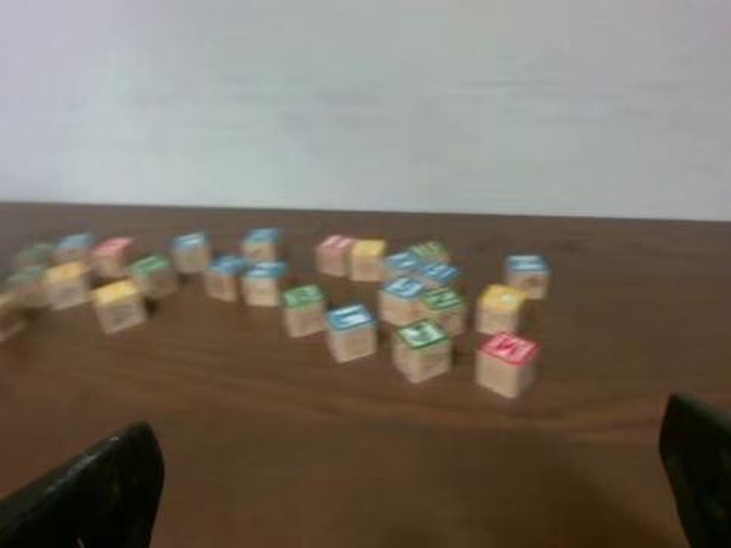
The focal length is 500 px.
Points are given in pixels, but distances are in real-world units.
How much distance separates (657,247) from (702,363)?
194mm

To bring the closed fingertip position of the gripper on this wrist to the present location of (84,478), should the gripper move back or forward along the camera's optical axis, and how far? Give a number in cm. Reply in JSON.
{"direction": "back", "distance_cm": 2.0}

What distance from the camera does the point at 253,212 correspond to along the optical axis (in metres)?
0.659

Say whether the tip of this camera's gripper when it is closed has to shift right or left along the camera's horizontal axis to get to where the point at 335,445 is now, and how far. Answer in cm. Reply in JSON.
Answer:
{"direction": "left", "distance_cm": 2.4}

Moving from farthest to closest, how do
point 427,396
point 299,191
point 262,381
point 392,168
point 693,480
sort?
1. point 299,191
2. point 392,168
3. point 262,381
4. point 427,396
5. point 693,480

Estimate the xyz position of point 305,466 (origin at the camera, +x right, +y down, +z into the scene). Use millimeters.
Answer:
(-36, 117, 304)

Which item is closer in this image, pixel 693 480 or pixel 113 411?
pixel 693 480

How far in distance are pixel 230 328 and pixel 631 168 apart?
46.8cm

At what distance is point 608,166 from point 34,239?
69.2 cm

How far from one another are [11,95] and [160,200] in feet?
0.727

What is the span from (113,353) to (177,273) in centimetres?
12.8

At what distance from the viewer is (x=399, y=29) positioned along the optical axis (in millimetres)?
526

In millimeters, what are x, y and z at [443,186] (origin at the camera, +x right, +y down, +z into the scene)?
(97, -108, 604)

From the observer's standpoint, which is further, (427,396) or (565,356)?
(565,356)

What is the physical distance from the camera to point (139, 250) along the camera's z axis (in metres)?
0.576

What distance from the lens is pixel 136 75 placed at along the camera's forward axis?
2.007ft

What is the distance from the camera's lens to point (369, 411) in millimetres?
339

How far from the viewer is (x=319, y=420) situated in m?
0.335

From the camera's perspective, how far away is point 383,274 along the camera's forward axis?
0.474 meters

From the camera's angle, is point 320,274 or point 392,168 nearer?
point 320,274

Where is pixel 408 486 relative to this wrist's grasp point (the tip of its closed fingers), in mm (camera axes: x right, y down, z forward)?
(20, 89, 192)

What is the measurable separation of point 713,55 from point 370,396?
1.582 ft

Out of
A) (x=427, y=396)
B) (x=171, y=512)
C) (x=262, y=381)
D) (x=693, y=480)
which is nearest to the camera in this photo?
(x=693, y=480)

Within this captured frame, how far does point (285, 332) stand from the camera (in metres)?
0.424

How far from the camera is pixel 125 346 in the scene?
16.56 inches

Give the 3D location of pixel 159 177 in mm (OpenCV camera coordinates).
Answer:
(-275, -130, 676)

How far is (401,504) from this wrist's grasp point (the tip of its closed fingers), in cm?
20.5
